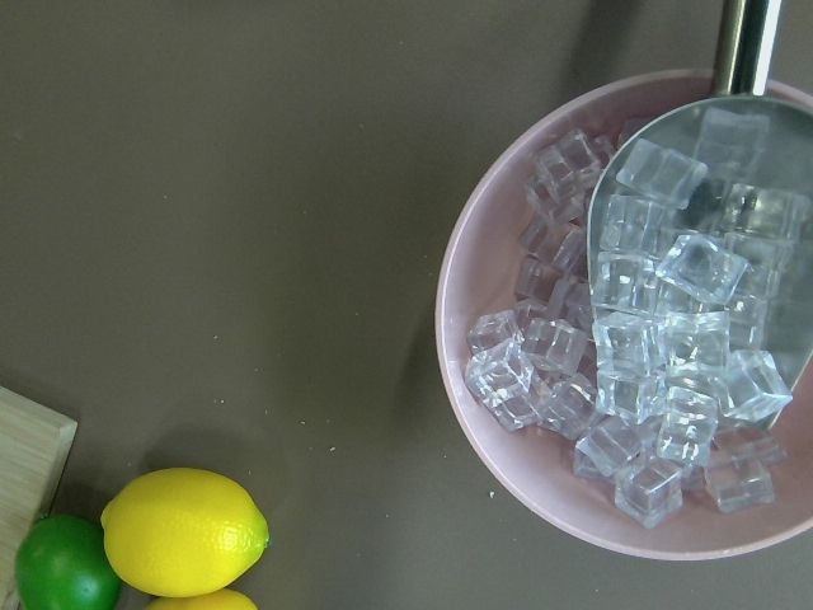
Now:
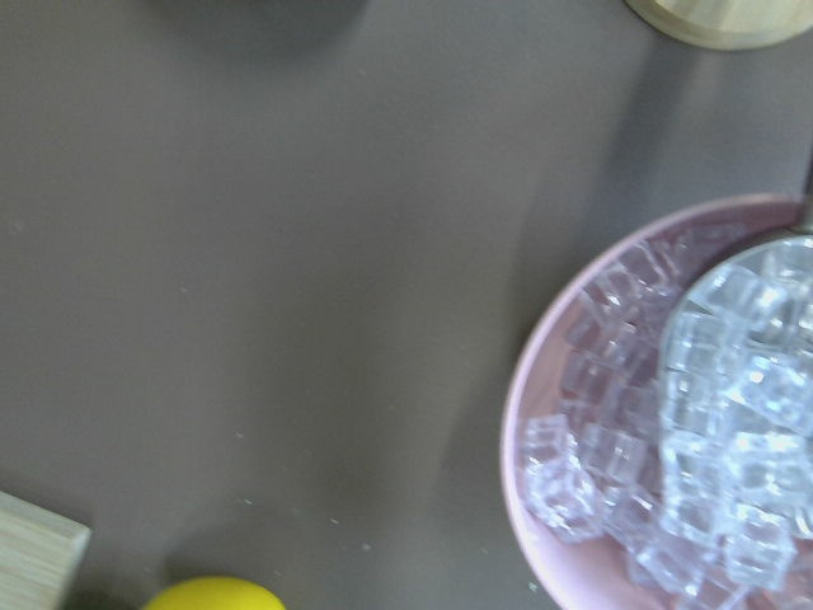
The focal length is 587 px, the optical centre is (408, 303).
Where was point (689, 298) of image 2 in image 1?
[615, 177]
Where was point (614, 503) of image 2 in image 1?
[557, 395]
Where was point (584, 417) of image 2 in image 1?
[532, 314]
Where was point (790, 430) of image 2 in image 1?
[715, 306]
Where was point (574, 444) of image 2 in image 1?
[521, 339]
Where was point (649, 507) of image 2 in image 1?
[589, 398]
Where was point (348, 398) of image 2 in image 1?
[317, 304]
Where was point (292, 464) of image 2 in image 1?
[264, 367]
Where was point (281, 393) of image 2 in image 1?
[255, 298]
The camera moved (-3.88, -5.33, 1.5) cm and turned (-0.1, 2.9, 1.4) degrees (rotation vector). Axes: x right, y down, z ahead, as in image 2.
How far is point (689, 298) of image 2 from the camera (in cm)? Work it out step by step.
Match in image 1: (615, 177)
Lens distortion: small
Corrected for the turn = (615, 177) rotated by (0.1, -2.9, -1.4) degrees = (579, 173)
Parallax in y = 173 − 298 = -125 px
Pixels from centre = 173 − 303 = -130 px
Depth = (focal length × move down − pixels from centre × move ahead) / parallax = (587 × (-5.33) − (-130) × 1.5) / (-125) = (-3128.71 − (-195)) / (-125) = -2933.71 / (-125) = 23.5 cm
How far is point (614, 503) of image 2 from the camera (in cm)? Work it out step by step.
Match in image 1: (557, 395)
Lens distortion: small
Corrected for the turn = (557, 395) rotated by (0.1, -2.9, -1.4) degrees = (528, 390)
Parallax in y = 390 − 503 = -113 px
Pixels from centre = 390 − 303 = 87 px
Depth = (focal length × move down − pixels from centre × move ahead) / parallax = (587 × (-5.33) − 87 × 1.5) / (-113) = (-3128.71 − 130.5) / (-113) = -3259.21 / (-113) = 28.8 cm
